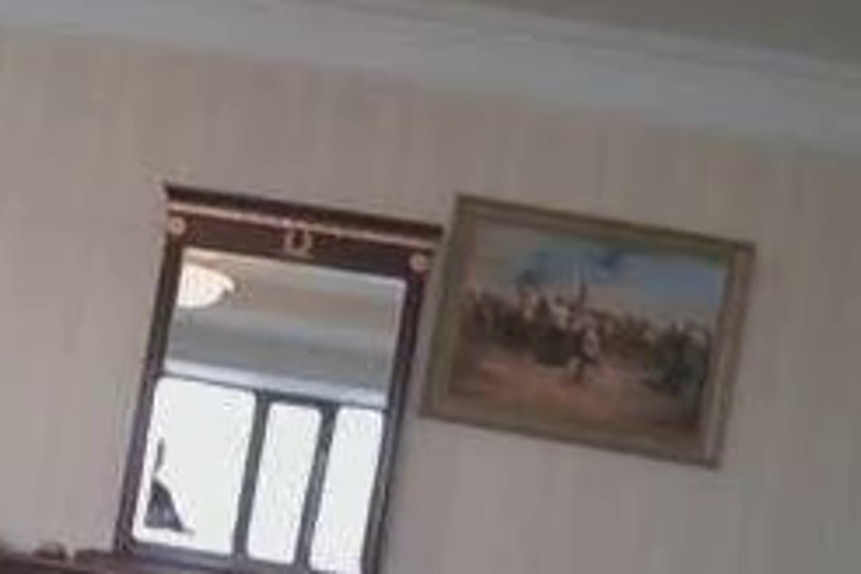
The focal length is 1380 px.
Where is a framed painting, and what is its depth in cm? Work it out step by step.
Position in the image: (582, 327)
Opposite edges: (437, 305), (734, 355)
Span in pixels = √((734 - 437)² + (355 - 305)²) = 301 px
Real span ≈ 80.4 cm
Depth = focal length · real span / span in pixels = 1380 · 80.4 / 301 = 368.6 cm
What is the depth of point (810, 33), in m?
3.517
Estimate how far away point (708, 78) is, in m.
3.724
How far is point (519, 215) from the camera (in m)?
3.718
